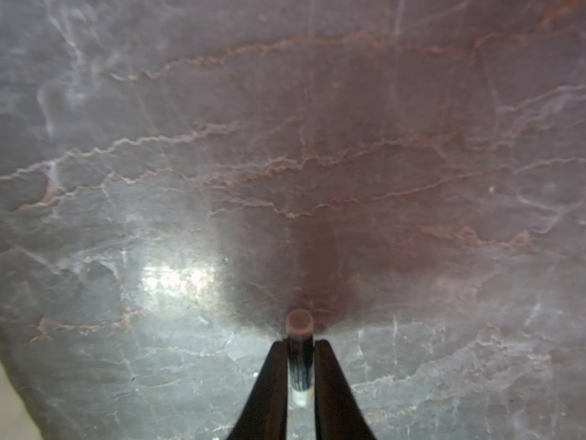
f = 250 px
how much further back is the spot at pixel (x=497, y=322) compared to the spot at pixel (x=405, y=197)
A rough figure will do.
21 millimeters
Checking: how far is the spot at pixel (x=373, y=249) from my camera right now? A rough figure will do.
93 millimeters
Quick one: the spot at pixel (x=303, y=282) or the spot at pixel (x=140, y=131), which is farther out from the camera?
the spot at pixel (x=303, y=282)
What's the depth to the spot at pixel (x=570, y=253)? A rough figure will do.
99 millimeters
